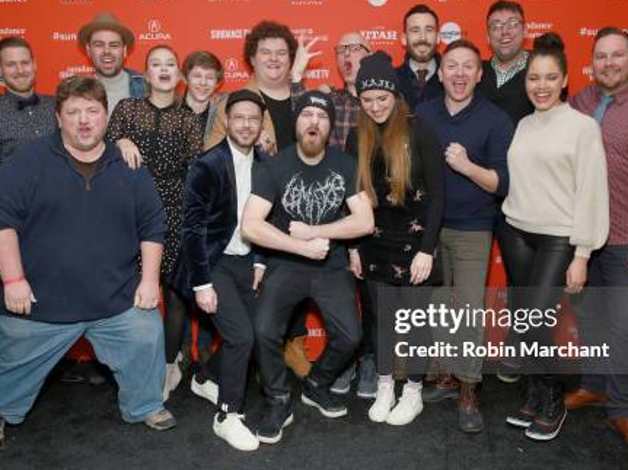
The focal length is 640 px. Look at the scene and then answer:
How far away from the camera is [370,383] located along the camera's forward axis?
3.45 meters

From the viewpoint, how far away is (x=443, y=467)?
2.79 m

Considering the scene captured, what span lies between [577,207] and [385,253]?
0.86 m

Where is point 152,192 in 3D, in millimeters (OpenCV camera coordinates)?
(-763, -199, 2986)

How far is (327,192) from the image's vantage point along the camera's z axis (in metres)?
2.90

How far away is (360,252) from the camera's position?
10.3 ft

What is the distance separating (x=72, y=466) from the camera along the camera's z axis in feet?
9.17

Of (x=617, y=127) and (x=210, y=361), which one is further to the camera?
(x=210, y=361)

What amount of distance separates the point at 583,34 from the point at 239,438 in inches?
124

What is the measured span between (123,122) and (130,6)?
3.95 feet

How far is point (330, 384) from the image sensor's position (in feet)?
10.7

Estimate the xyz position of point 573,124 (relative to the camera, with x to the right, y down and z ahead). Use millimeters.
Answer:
(1123, -480, 2794)

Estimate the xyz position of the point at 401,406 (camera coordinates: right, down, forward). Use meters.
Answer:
(0.43, 0.85, 3.19)

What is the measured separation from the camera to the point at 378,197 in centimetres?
298

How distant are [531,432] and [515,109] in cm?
158

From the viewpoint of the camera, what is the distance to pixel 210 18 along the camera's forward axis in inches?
157

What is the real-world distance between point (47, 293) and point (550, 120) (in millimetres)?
2381

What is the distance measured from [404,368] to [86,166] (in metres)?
1.89

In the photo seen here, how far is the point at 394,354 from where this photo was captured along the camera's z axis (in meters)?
3.29

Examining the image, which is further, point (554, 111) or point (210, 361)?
point (210, 361)
